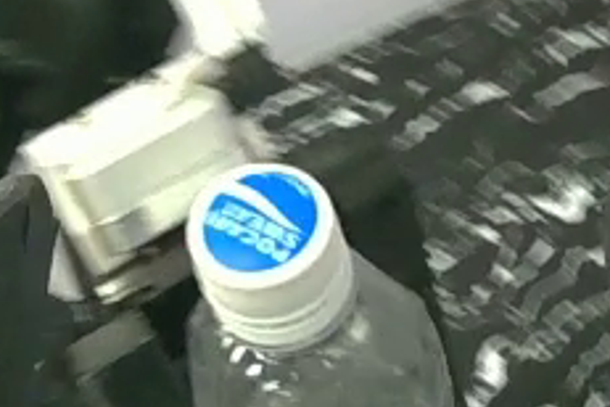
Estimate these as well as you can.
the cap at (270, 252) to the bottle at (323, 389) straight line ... 1.6 in.
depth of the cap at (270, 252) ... 7.9 in.
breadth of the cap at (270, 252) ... 1.2 in.
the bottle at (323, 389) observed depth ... 8.7 in.
